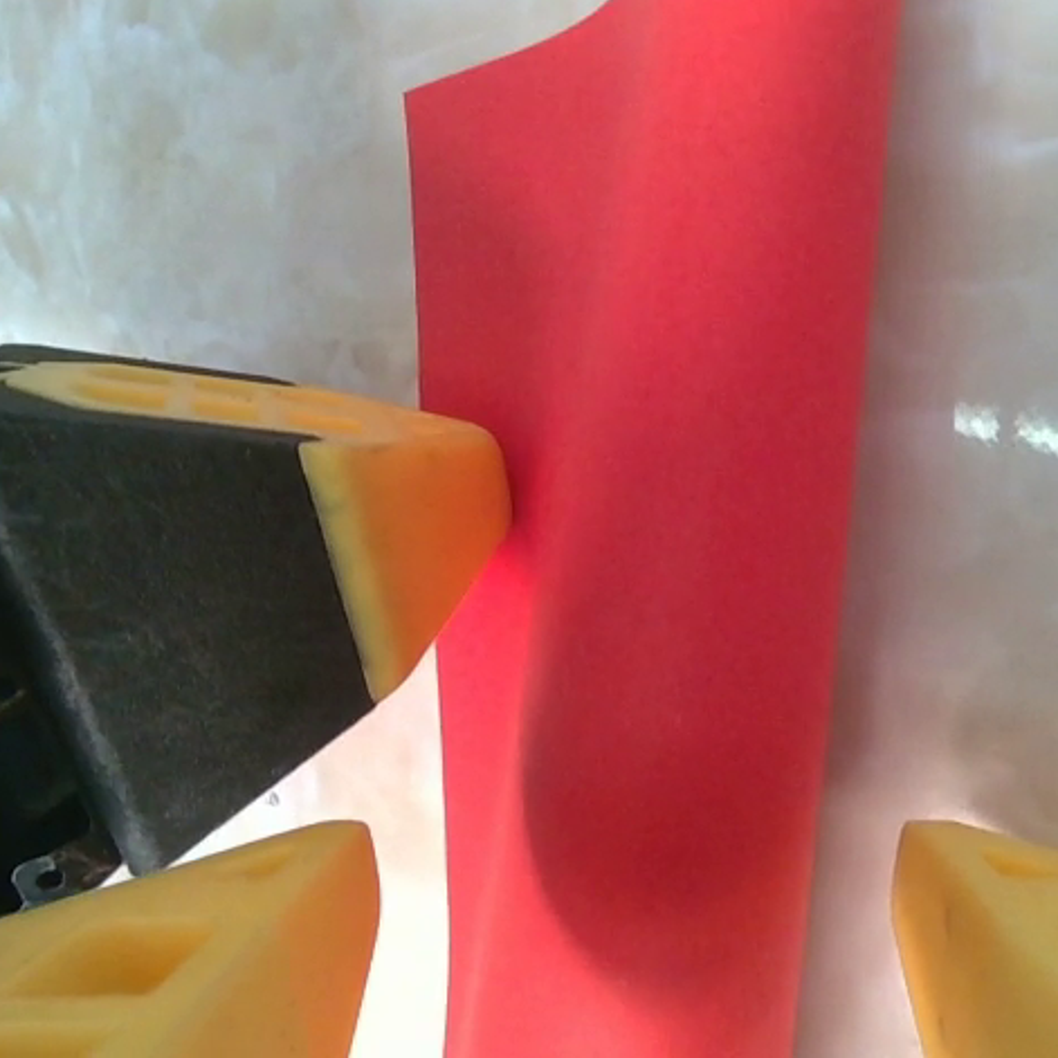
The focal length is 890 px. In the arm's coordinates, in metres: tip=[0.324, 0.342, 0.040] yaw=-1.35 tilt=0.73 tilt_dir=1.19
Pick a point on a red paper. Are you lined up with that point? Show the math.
Red paper: at (643, 192)
Spot straight below the gripper: (690, 830)
Gap right in the picture ≈ -0.006 m
Gap up in the picture ≈ 0.073 m
Picture right, in the arm's axes = (cos(yaw), sin(yaw)) = (cos(-1.35), sin(-1.35)) = (0.219, -0.976)
Picture up, in the arm's axes = (-sin(yaw), cos(yaw)) = (0.976, 0.219)
Move = gap right · picture right + gap up · picture up = -0.006 · (0.219, -0.976) + 0.073 · (0.976, 0.219) = (0.070, 0.022) m
Target = tip + move = (0.324, 0.342) + (0.070, 0.022) = (0.394, 0.364) m
Length of the move = √(0.070² + 0.022²) = 0.073 m
Lined up (within 0.02 m)? 0.073 ≥ 0.02, so no
